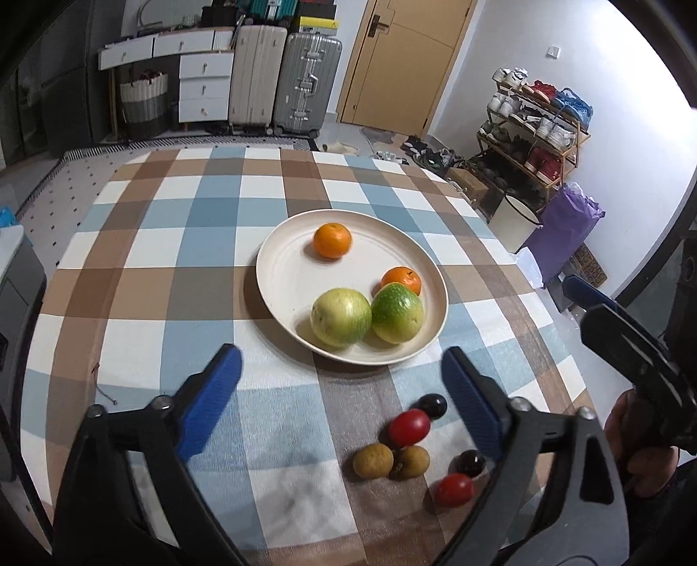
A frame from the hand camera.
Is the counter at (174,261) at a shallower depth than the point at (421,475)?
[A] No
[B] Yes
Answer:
[A] No
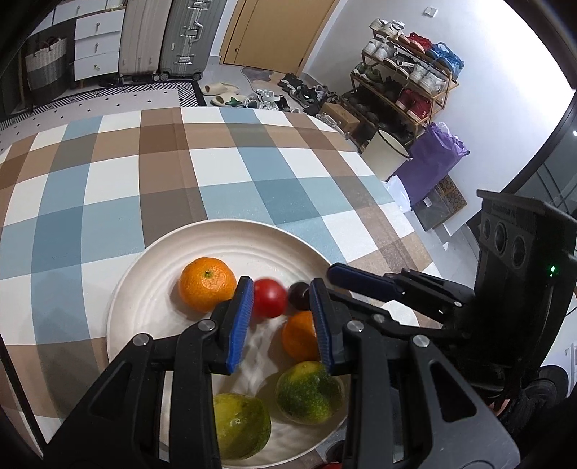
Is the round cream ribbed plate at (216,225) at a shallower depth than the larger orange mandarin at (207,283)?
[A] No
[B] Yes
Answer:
[A] No
